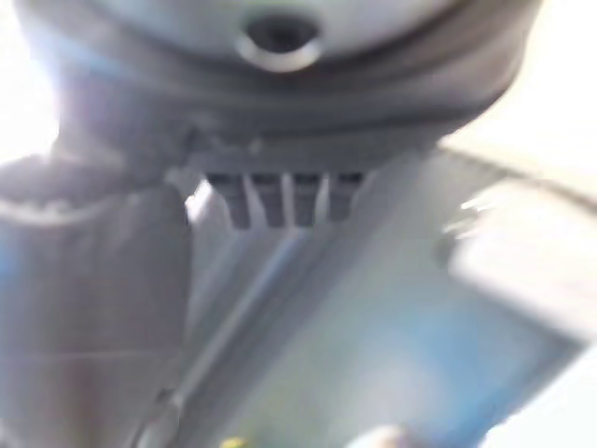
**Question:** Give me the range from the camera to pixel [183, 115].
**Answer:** 52 mm

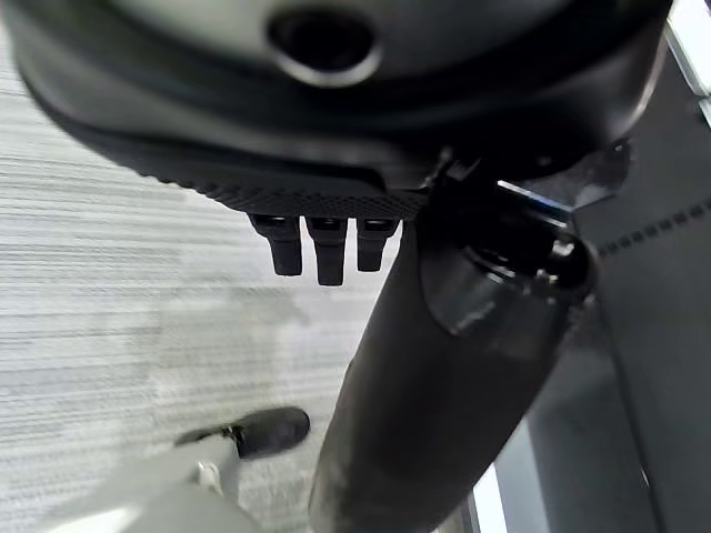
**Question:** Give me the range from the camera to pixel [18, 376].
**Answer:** 463 mm

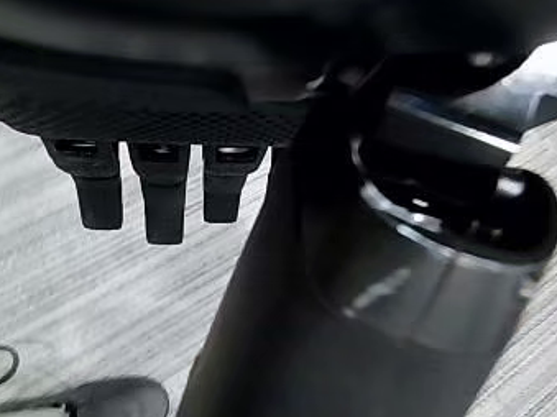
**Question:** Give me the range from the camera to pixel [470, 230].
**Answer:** 67 mm

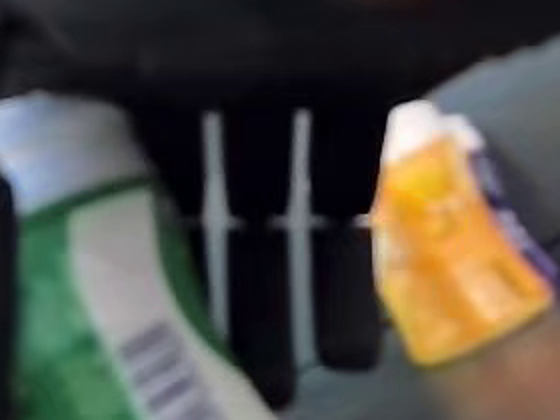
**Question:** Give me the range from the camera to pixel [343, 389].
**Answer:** 203 mm

